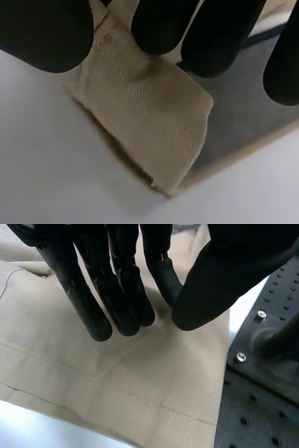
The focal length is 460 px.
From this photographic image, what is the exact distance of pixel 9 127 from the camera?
0.181m

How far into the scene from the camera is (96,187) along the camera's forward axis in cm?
18.3

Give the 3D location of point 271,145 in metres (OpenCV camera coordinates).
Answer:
(0.055, 0.015, 0.206)

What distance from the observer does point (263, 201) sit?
0.647ft

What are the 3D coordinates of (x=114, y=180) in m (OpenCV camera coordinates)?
(-0.014, 0.028, 0.185)

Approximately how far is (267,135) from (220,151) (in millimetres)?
26

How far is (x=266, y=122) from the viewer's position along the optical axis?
0.208m

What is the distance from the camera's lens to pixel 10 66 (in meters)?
0.185

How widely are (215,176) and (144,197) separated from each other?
32 millimetres

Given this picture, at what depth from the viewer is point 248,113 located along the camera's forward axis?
0.207 m

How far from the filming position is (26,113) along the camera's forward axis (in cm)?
18.3

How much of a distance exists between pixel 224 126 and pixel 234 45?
7.3cm

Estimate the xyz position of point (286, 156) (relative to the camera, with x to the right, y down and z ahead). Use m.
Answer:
(0.062, 0.020, 0.207)

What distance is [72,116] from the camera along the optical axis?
0.186 meters

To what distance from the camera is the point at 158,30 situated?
133 mm
